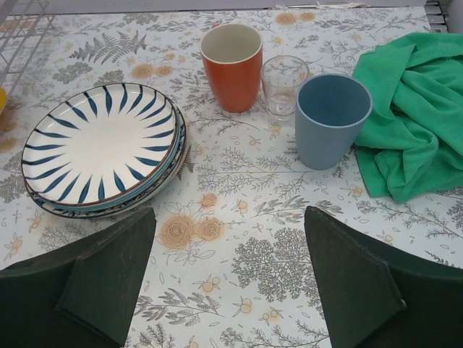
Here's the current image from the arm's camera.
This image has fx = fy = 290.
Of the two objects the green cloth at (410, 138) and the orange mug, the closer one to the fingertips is the green cloth.
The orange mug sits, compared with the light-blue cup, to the left in the photo.
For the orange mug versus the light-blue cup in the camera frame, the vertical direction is up.
